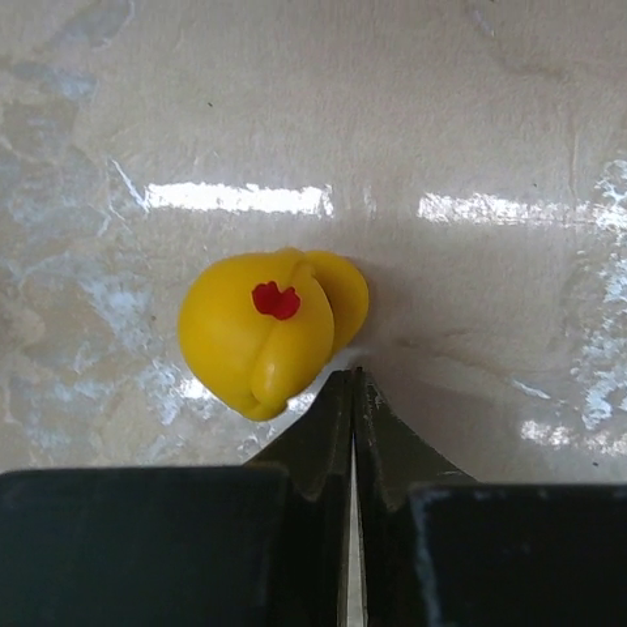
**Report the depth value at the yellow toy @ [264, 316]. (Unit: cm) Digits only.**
10

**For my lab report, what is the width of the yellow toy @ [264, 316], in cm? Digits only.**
3

